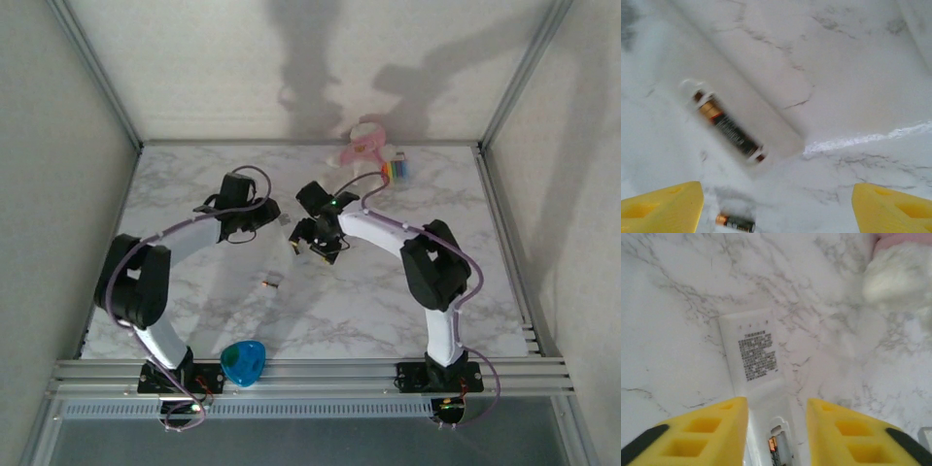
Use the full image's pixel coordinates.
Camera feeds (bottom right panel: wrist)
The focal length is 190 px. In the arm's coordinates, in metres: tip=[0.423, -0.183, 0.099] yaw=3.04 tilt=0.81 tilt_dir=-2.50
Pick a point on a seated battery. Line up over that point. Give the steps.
Seated battery: pixel (773, 445)
Spot straight below the gripper: (718, 382)
Offset right in the picture ≈ 0.045 m
Offset up in the picture ≈ -0.060 m
Picture right, in the arm's axes = (cos(yaw), sin(yaw)) = (cos(3.04), sin(3.04)) = (-0.995, 0.101)
Picture up, in the arm's axes = (-sin(yaw), cos(yaw)) = (-0.101, -0.995)
Move = offset right × picture right + offset up × picture up = 0.045 × (-0.995, 0.101) + (-0.060) × (-0.101, -0.995) = (-0.039, 0.064) m
Goal = tip + move = (0.423, -0.183) + (-0.039, 0.064) = (0.384, -0.119) m
Length of the move = √((-0.039)² + 0.064²) = 0.075 m
Lined up before the move (within 0.02 m)? 0.075 ≥ 0.02, so no
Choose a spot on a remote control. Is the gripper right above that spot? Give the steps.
Remote control: pixel (754, 354)
Spot straight below the gripper: (718, 382)
Offset right in the picture ≈ 0.025 m
Offset up in the picture ≈ 0.025 m
Picture right, in the arm's axes = (cos(yaw), sin(yaw)) = (cos(3.04), sin(3.04)) = (-0.995, 0.101)
Picture up, in the arm's axes = (-sin(yaw), cos(yaw)) = (-0.101, -0.995)
Move = offset right × picture right + offset up × picture up = 0.025 × (-0.995, 0.101) + 0.025 × (-0.101, -0.995) = (-0.027, -0.022) m
Goal = tip + move = (0.423, -0.183) + (-0.027, -0.022) = (0.396, -0.205) m
Length of the move = √((-0.027)² + (-0.022)²) = 0.035 m
Lined up (within 0.02 m)? 0.035 ≥ 0.02, so no
